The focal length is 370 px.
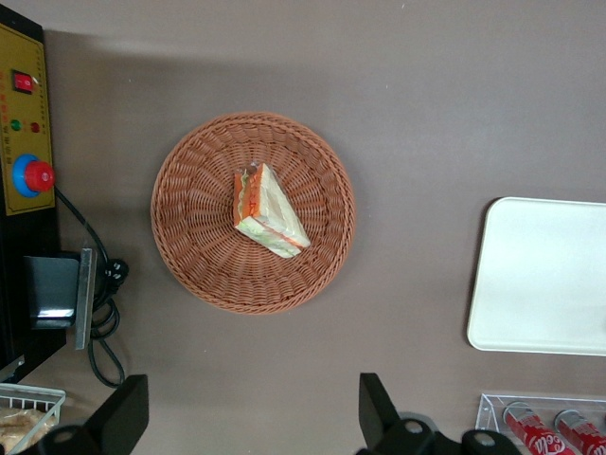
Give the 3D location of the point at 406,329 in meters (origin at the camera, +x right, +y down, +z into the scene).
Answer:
(0.172, 0.165, 0.623)

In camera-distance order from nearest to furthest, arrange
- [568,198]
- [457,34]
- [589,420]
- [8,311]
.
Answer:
[8,311] < [457,34] < [568,198] < [589,420]

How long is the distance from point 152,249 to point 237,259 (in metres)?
0.137

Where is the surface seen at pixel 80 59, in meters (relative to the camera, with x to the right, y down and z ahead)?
(-0.326, -0.250, 0.528)

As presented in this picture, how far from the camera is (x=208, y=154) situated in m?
0.536

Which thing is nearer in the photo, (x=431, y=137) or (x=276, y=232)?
(x=276, y=232)

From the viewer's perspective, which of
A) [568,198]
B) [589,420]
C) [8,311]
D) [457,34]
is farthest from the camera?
[589,420]

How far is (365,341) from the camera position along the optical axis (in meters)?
0.625

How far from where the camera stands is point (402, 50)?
53.9cm

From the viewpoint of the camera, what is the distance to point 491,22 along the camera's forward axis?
0.535 meters

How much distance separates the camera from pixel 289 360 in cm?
62.8

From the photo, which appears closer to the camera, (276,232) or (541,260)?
(276,232)

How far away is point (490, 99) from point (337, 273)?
0.356 m

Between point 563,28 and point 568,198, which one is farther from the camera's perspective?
point 568,198

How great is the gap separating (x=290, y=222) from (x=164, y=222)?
18.4 cm

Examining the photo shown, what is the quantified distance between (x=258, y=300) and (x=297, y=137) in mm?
248

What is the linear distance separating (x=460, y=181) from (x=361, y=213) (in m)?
0.165

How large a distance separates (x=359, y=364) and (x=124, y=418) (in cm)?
56.2

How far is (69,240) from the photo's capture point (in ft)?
1.893

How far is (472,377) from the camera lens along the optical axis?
64.3 cm

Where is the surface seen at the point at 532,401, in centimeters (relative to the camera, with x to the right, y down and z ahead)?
(40.6, 30.3, 65.3)

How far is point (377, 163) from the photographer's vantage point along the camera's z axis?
56.9cm

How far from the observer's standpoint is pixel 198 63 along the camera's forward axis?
534 millimetres
